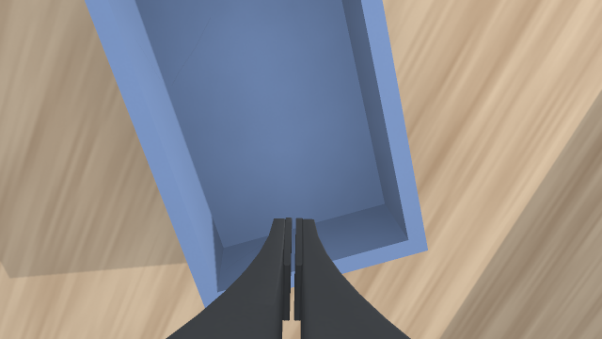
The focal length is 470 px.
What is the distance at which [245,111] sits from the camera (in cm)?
18.2

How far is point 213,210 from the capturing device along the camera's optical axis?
0.19 meters

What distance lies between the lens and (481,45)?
7.27 inches

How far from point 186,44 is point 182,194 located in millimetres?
56

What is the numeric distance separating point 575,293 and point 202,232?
0.599ft

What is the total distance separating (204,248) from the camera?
16.8 centimetres

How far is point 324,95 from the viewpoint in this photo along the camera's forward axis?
0.18 metres

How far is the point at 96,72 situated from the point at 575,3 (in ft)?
0.61

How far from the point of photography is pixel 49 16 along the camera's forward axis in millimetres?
167

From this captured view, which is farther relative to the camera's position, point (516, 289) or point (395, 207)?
point (516, 289)

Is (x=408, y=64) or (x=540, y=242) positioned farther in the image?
(x=540, y=242)

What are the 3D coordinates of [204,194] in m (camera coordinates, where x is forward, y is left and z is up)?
(0.191, 0.039, -0.010)

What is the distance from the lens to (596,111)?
198 millimetres

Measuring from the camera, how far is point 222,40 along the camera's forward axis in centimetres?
17.2

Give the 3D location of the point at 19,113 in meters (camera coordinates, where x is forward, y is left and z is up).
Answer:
(0.177, 0.106, 0.021)

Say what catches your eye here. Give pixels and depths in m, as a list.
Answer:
- tray (267, 126): 0.184 m

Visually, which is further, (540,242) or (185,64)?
(540,242)

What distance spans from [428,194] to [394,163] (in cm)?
5.3
